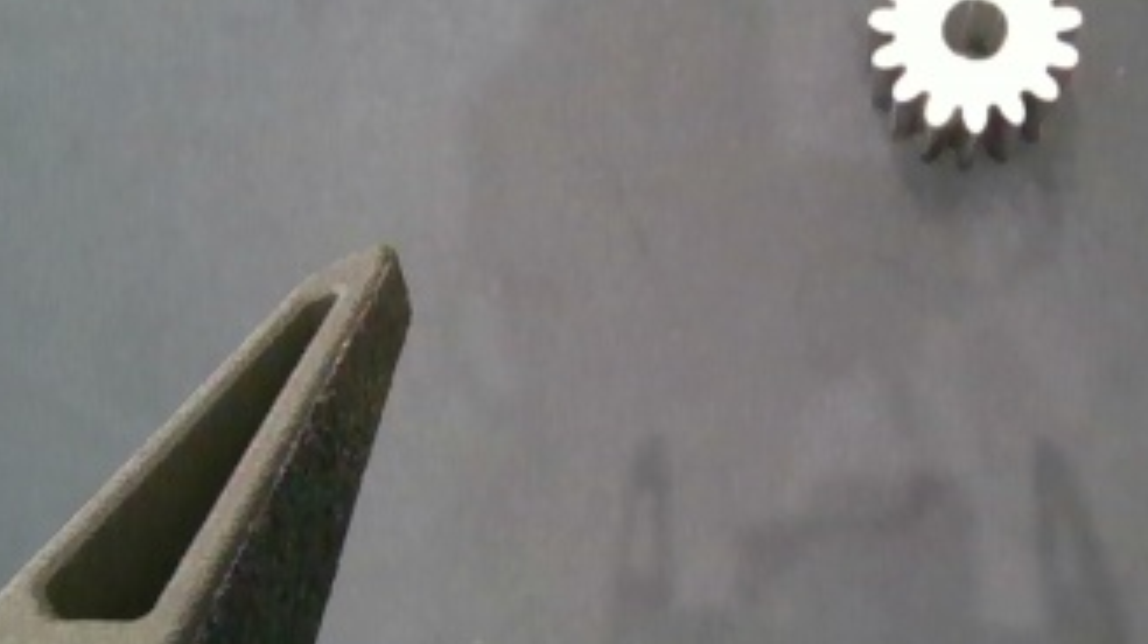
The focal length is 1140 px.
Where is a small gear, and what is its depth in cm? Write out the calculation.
Position in the image: (974, 22)
Edges: (880, 47), (1072, 47)
Apparent size = 1072 − 880 = 192 px
Physical size ≈ 4.6 cm
Distance from the camera = focal length × physical size ÷ apparent size = 1140 × 4.6 ÷ 192 = 27.3 cm
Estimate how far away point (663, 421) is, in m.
0.301
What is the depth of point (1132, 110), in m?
0.300
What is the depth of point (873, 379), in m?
0.298
